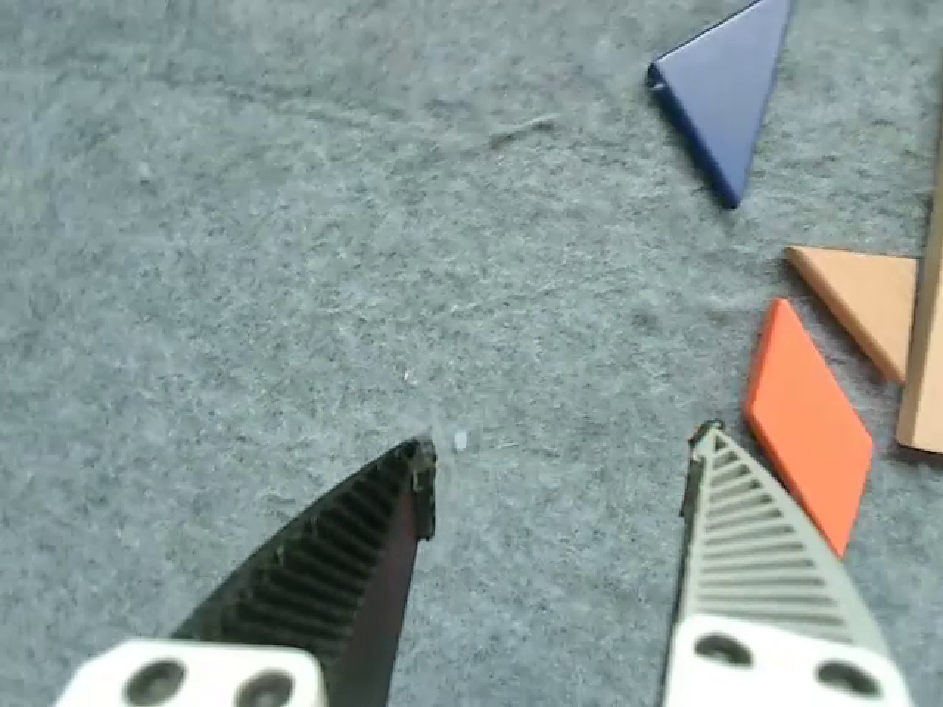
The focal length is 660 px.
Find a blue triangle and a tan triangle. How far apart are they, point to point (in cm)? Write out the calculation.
Blue triangle: at (712, 84), depth ≈ 18.8 cm
Tan triangle: at (870, 290), depth ≈ 18.4 cm
Offset across the image ≈ 7.2 cm
Depth offset = 18.8 - 18.4 = 0.4 cm
Distance = √(offset across the image² + depth offset²) = √(7.2² + 0.4²) = 7.2 cm
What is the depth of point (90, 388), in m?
0.213
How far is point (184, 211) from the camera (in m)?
0.210
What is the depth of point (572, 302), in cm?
20.0
